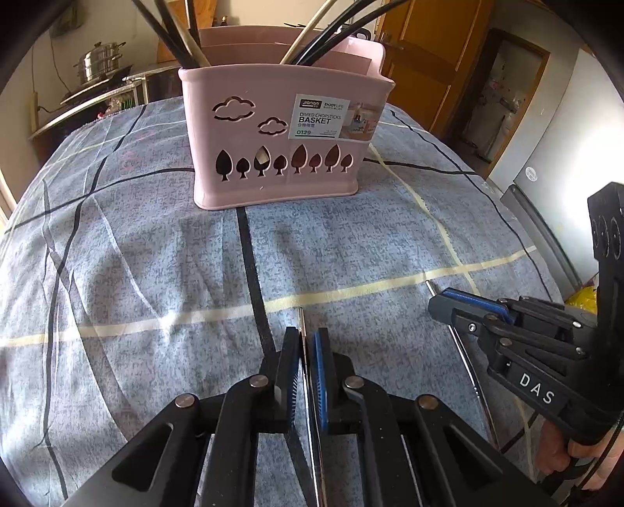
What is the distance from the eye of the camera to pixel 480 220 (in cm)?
23.0

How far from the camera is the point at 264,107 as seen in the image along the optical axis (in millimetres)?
121

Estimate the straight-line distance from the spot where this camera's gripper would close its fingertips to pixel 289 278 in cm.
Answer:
3.7

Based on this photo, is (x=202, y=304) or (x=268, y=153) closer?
(x=202, y=304)

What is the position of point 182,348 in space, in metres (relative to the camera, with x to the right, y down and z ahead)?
(-0.068, 0.040, 0.111)

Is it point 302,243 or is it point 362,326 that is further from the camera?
point 302,243

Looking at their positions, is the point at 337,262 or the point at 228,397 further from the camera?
the point at 337,262

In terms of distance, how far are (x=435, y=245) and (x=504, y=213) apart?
7.90 inches

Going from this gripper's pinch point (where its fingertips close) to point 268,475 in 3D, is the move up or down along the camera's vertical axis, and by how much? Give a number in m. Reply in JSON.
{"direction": "down", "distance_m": 0.064}

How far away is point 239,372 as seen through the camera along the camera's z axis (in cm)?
11.2

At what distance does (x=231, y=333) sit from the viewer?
12.2cm

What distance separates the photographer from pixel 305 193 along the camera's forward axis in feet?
0.62

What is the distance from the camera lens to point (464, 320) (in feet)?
0.39

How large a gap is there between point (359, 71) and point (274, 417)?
0.23m

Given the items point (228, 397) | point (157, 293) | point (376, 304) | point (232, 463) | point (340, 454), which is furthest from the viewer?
point (376, 304)

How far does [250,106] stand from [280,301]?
0.399ft

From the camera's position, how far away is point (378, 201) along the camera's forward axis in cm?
20.5

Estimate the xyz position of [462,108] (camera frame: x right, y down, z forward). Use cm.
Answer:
(187.8, -202.5, 196.0)

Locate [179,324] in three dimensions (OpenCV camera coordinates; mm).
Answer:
(-73, 29, 118)

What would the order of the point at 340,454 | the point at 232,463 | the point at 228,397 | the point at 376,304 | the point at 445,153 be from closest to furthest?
the point at 232,463
the point at 228,397
the point at 340,454
the point at 376,304
the point at 445,153

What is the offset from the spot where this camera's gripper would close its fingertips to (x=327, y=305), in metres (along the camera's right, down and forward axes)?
(0.011, -0.016, 0.011)

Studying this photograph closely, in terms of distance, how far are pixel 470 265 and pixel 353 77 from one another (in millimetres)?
182

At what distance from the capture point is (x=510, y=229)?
0.24 m

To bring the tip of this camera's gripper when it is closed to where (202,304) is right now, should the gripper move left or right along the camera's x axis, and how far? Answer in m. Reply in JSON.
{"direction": "left", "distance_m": 0.061}

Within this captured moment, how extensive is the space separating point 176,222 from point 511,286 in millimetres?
314

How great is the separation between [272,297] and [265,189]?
9.0 centimetres

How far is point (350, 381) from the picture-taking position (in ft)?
0.26
